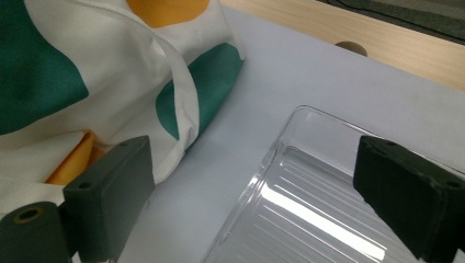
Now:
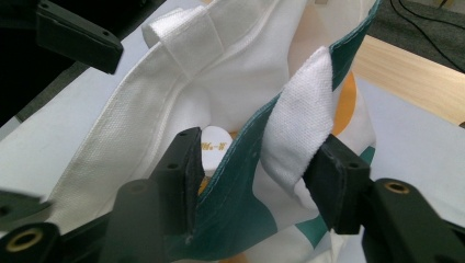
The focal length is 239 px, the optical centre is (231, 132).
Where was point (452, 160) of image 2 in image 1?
[320, 69]
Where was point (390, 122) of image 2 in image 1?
[270, 44]
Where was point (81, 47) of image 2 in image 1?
moved
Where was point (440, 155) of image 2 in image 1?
[311, 65]
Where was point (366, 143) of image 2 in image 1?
[219, 37]
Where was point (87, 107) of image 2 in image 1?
out of view
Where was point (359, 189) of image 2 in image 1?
on the gripper
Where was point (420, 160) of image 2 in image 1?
[294, 72]
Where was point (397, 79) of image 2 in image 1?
[283, 15]
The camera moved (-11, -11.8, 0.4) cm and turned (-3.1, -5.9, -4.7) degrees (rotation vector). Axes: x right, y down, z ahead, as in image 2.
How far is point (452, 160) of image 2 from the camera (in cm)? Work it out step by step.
Match in image 1: (320, 69)
Lens distortion: small
With the camera's turn undone = (320, 69) rotated by (3.1, 5.9, 4.7) degrees = (357, 61)
Shift in y = 61 - 160 = -99 px
Pixels from centre = 61 - 132 = -71 px
Depth = (focal length · move down - pixels from centre · move ahead) / shift = (239 · (-11.8) - (-71) · 0.4) / (-99) = (-2820.2 - (-28.4)) / (-99) = -2791.8 / (-99) = 28.2 cm
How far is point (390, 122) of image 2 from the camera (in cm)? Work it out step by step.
Match in image 1: (270, 44)
Lens distortion: small
With the camera's turn undone = (270, 44) rotated by (3.1, 5.9, 4.7) degrees = (305, 31)
Shift in y = 31 - 122 = -91 px
Pixels from centre = 31 - 132 = -101 px
Depth = (focal length · move down - pixels from centre · move ahead) / shift = (239 · (-11.8) - (-101) · 0.4) / (-91) = (-2820.2 - (-40.4)) / (-91) = -2779.8 / (-91) = 30.5 cm
